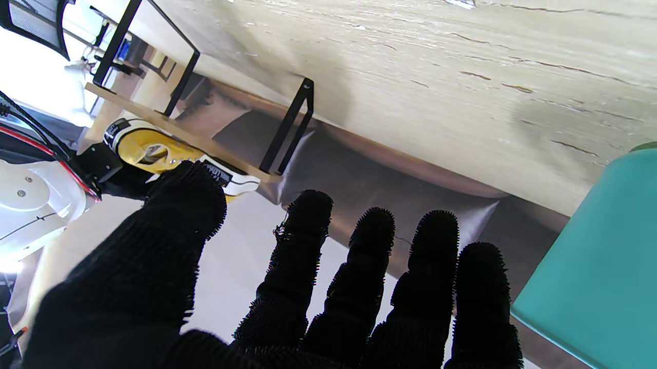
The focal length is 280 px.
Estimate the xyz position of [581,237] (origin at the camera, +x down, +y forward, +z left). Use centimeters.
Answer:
(2.7, 18.5, -17.4)

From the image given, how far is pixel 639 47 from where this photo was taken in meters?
0.127

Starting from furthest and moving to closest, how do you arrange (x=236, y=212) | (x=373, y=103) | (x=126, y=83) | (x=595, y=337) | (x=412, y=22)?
(x=126, y=83)
(x=236, y=212)
(x=373, y=103)
(x=412, y=22)
(x=595, y=337)

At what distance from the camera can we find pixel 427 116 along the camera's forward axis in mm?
329

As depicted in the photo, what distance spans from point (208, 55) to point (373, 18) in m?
0.534

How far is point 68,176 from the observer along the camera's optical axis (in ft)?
1.127

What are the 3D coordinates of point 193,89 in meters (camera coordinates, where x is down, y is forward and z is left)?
(-0.332, 0.877, 0.399)

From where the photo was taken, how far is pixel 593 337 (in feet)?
0.509

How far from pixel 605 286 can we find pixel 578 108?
0.115 meters

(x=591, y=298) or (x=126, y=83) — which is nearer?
(x=591, y=298)

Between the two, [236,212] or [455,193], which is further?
[236,212]

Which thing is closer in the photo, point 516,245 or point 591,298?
point 591,298

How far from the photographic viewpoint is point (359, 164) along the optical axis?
58.4cm

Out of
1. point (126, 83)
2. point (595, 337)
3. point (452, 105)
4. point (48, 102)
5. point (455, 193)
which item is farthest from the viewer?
point (48, 102)

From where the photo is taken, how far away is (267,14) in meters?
0.294

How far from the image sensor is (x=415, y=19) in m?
0.188

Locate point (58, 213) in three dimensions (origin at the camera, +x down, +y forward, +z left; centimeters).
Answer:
(2.1, 32.8, 31.1)

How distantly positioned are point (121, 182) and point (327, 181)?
365mm

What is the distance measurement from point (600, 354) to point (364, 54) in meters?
0.276

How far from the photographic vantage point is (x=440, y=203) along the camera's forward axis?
1.634 ft

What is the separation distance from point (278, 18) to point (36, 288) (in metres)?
1.059

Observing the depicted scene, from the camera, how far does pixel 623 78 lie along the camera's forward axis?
0.480 feet

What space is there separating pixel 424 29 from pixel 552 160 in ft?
0.623
